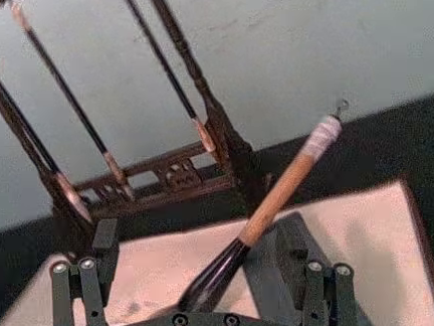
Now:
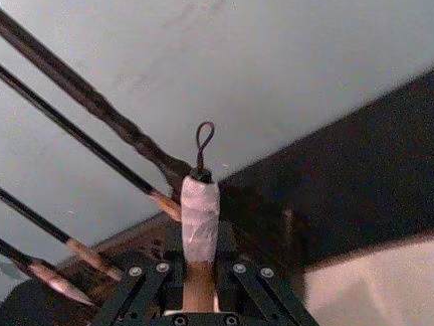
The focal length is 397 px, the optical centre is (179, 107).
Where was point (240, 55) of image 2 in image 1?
[257, 66]
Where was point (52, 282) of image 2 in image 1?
[69, 192]
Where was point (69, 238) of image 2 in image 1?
[107, 152]
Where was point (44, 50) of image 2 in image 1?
[163, 1]
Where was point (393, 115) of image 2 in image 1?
[353, 132]
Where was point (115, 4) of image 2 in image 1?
[181, 3]
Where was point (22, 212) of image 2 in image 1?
[82, 119]
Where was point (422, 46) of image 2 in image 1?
[382, 92]
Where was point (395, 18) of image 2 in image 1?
[369, 67]
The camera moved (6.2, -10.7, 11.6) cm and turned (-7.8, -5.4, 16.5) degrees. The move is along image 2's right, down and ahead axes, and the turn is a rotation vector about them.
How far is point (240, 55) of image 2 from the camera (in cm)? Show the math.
Same point in image 1: (257, 66)
Lens distortion: small
With the camera's turn undone = (257, 66) rotated by (7.8, 5.4, -16.5) degrees = (275, -18)
Parallax in y = -18 - 55 = -73 px
Pixels from centre = -18 - 107 = -125 px
Depth = (focal length * move down - pixels from centre * move ahead) / parallax = (397 * (-10.7) - (-125) * 11.6) / (-73) = (-4247.9 - (-1450)) / (-73) = -2797.9 / (-73) = 38.3 cm
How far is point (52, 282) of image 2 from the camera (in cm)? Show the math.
Same point in image 1: (69, 192)
Lens distortion: small
With the camera's turn undone = (69, 192) rotated by (7.8, 5.4, -16.5) degrees = (130, 158)
Parallax in y = 158 - 282 = -124 px
Pixels from centre = 158 - 107 = 51 px
Depth = (focal length * move down - pixels from centre * move ahead) / parallax = (397 * (-10.7) - 51 * 11.6) / (-124) = (-4247.9 - 591.6) / (-124) = -4839.5 / (-124) = 39.0 cm
